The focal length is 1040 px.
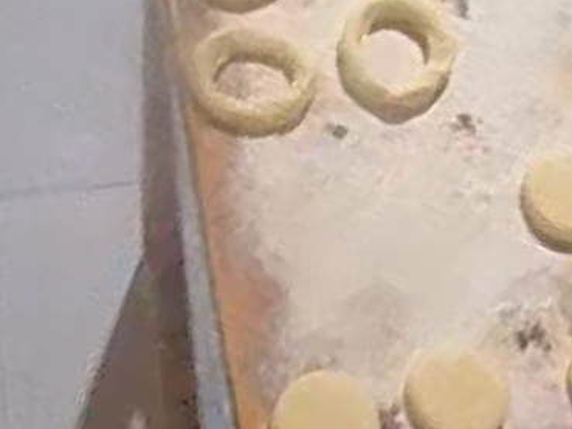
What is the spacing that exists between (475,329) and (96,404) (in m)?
0.999

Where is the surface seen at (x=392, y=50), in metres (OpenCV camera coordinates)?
(0.055, -0.084, 0.542)

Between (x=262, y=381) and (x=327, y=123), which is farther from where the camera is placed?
(x=327, y=123)

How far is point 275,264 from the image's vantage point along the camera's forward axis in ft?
1.636

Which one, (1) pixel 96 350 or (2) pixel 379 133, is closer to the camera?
(2) pixel 379 133

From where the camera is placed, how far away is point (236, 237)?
50.1 centimetres

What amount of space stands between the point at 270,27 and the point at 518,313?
19.1 centimetres

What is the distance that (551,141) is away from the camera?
536mm

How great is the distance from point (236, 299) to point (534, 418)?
148mm

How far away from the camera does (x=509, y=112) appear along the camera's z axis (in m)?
0.540

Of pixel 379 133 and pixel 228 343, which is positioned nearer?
pixel 228 343

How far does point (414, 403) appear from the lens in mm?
478

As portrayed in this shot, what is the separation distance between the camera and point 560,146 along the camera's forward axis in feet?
1.758

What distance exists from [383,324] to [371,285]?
0.020 metres

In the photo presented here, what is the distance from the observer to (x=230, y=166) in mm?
514

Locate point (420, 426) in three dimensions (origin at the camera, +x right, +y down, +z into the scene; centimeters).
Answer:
(6.1, 9.7, 47.3)

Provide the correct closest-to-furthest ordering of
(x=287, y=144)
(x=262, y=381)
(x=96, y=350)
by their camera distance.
(x=262, y=381), (x=287, y=144), (x=96, y=350)

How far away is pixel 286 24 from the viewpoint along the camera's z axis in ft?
1.786

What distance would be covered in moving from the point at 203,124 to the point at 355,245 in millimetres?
97

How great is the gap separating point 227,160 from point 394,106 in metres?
0.091

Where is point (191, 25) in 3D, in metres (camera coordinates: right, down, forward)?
(-0.050, -0.099, 0.550)

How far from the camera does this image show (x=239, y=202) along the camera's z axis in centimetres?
50.9

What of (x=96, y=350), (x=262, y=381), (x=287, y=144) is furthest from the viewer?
(x=96, y=350)
